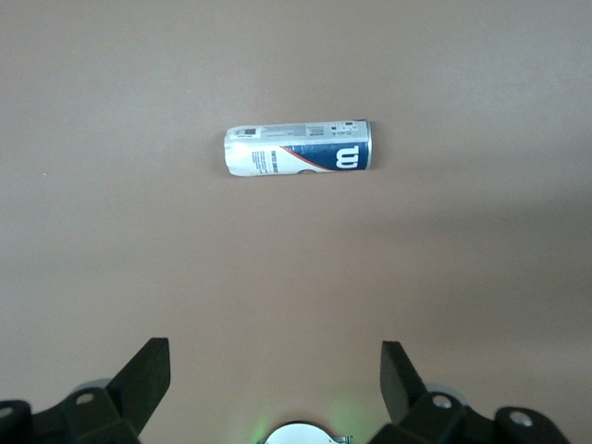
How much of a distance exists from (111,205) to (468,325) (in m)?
0.667

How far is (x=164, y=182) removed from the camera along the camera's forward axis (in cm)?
60.0

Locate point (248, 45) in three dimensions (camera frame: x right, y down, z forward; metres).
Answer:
(-0.077, -0.274, 0.542)

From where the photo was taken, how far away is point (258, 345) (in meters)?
0.673

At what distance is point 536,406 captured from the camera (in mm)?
688

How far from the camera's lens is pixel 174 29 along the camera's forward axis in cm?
53.9

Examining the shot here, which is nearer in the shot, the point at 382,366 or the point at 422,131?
the point at 382,366

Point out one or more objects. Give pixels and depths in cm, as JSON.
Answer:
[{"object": "can", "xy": [298, 149], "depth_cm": 50.6}]

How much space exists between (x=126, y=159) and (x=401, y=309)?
54.2 centimetres

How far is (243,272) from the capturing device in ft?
2.088

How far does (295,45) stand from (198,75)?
15.7cm

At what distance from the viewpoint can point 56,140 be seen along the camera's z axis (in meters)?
0.587

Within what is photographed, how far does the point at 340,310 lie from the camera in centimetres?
64.9

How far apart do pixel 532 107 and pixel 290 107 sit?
1.231 feet

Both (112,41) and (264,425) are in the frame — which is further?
(264,425)

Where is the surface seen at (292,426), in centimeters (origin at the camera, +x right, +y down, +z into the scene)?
(-1.2, 39.5, 70.0)

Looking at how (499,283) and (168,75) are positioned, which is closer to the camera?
(168,75)

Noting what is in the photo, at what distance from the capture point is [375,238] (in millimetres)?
613
